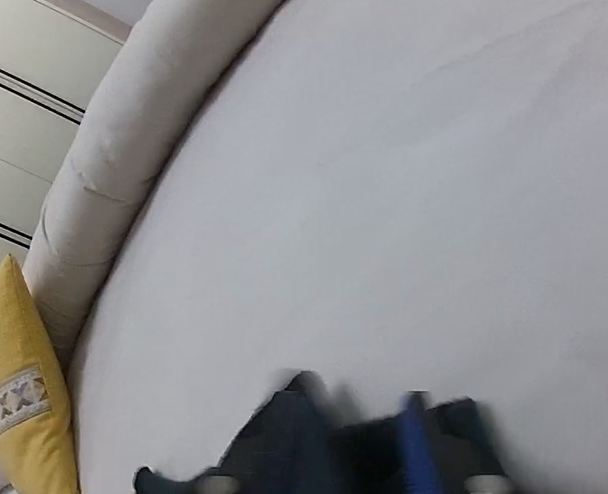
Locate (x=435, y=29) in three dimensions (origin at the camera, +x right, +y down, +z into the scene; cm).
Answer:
(5.4, -9.7, 16.2)

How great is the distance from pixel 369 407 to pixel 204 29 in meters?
0.368

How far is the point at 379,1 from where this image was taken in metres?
0.213

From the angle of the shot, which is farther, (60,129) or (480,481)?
(60,129)

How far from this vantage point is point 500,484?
2.74 inches

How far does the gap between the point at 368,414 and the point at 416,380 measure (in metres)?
0.020

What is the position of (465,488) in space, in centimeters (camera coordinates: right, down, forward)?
(3.2, 4.8, 7.1)

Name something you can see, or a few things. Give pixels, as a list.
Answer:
- white bed sheet (498, 166)

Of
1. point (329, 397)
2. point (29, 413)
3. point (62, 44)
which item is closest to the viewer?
point (329, 397)

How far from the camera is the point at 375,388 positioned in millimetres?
121

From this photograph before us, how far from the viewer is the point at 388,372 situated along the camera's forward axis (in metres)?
0.119

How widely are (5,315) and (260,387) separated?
0.595m

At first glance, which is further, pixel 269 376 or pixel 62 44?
pixel 62 44

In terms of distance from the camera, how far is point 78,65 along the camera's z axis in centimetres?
164.2

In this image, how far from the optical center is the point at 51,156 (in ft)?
5.925

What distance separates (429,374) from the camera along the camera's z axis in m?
0.107

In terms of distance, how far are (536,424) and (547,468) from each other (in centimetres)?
1.1

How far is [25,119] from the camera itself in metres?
1.671
